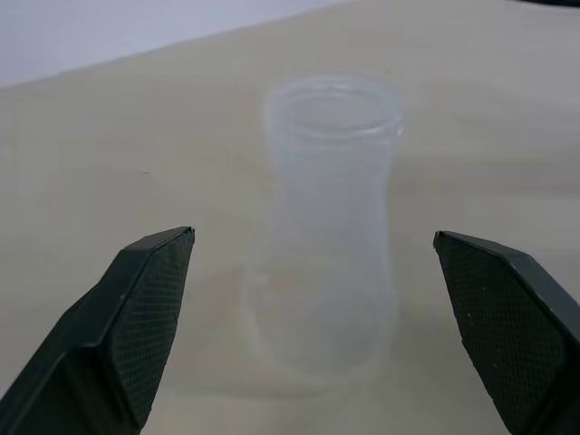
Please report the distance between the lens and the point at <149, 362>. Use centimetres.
Roughly 7 centimetres.
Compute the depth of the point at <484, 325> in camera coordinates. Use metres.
The camera is 0.08 metres from the point at <484, 325>.
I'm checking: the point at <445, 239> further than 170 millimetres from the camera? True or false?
False.
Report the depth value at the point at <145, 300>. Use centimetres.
It's 7 centimetres away.
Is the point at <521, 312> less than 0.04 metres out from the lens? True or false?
False.
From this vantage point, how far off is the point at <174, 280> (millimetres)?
Depth: 84 millimetres.
